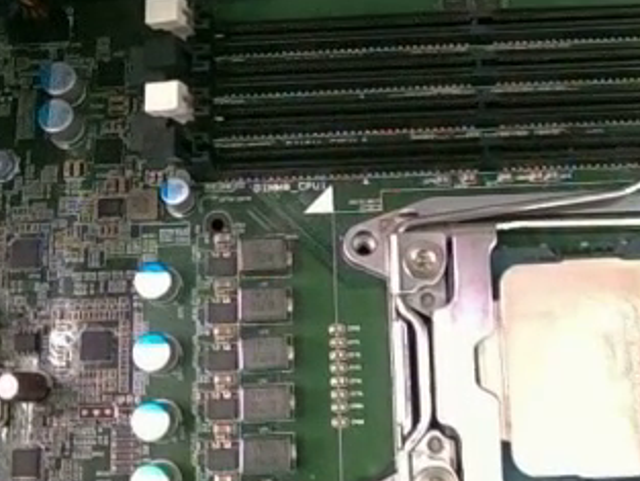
> How distant is pixel <295, 357> from the cpu cover at <434, 346>?
Options: 0.011 metres | 0.029 metres | 0.018 metres | 0.048 metres
0.029 metres
> What's the camera depth reading for the cpu cover at <434, 346>?
Options: 0.026 metres | 0.168 metres | 0.048 metres | 0.090 metres
0.168 metres
> How far is pixel <477, 297> located from pixel <459, 46>?
Options: 0.030 metres | 0.059 metres
0.059 metres
> Estimate the true distance between pixel <389, 183> and pixel <203, 29>.
Options: 0.078 metres | 0.053 metres | 0.172 metres | 0.116 metres
0.053 metres
> how far apart pixel <101, 242> and pixel <15, 406>
Options: 0.039 metres | 0.015 metres | 0.064 metres | 0.024 metres
0.039 metres
> Estimate depth: pixel <459, 46>.
Options: 0.333 metres | 0.185 metres
0.185 metres
